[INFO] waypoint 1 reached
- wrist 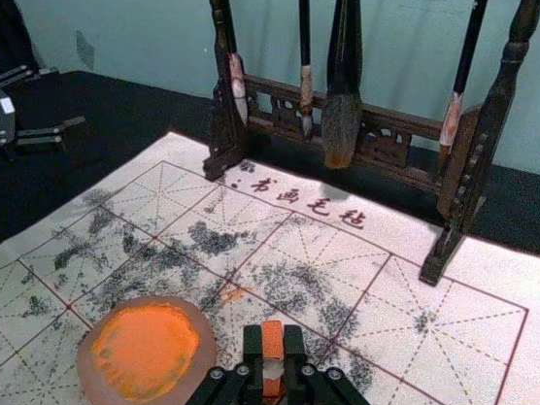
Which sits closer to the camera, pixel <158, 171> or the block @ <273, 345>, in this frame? the block @ <273, 345>
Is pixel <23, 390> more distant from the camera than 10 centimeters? yes
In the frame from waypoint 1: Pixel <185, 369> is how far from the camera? roughly 25.1 centimeters
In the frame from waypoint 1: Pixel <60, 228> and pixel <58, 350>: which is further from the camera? pixel <60, 228>
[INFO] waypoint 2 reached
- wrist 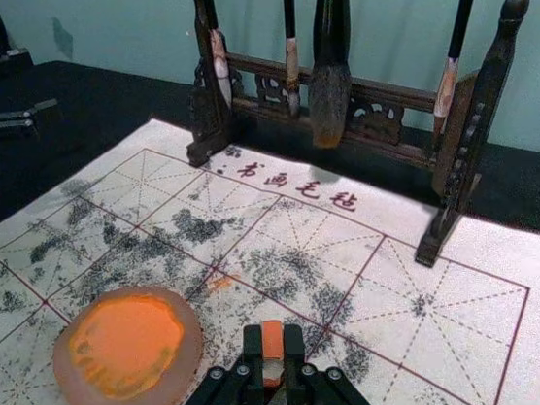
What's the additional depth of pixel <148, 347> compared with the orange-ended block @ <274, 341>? roughly 9.0 centimeters
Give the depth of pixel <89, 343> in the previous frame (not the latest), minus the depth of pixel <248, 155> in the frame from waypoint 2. -14.5 centimeters
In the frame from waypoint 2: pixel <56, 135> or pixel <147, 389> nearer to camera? pixel <147, 389>
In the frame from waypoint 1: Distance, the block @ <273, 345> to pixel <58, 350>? roughly 22.4 centimeters
